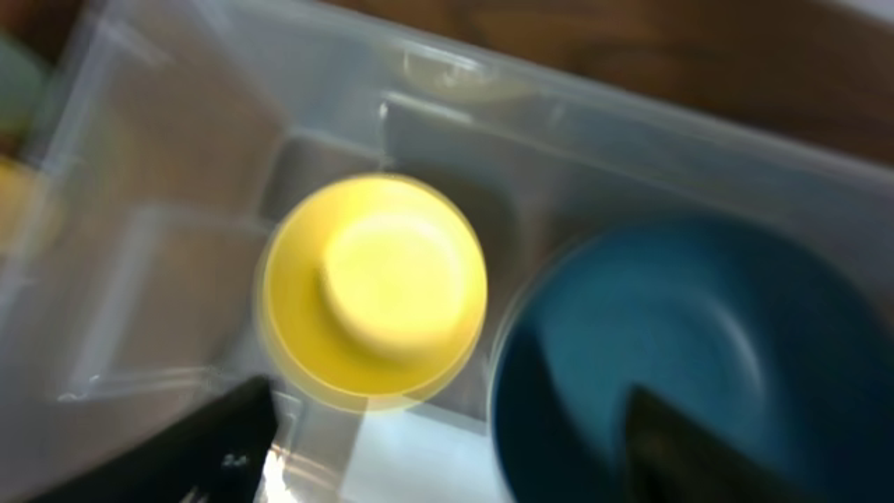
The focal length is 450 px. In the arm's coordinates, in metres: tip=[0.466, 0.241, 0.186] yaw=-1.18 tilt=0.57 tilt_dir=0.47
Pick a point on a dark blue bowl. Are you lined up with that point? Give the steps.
Dark blue bowl: pixel (787, 351)
Spot straight below the gripper: (459, 353)
Error right in the image ≈ 0.149 m
Error up in the image ≈ 0.004 m
Image right, in the arm's axes = (cos(yaw), sin(yaw)) = (cos(-1.18), sin(-1.18)) = (0.381, -0.925)
Image up, in the arm's axes = (-sin(yaw), cos(yaw)) = (0.925, 0.381)
Move = error right × image right + error up × image up = 0.149 × (0.381, -0.925) + 0.004 × (0.925, 0.381) = (0.060, -0.136) m
Target = tip + move = (0.466, 0.241) + (0.060, -0.136) = (0.526, 0.105) m
Distance to move = √(0.060² + (-0.136)²) = 0.149 m
Lined up (within 0.02 m)? 0.149 ≥ 0.02, so no
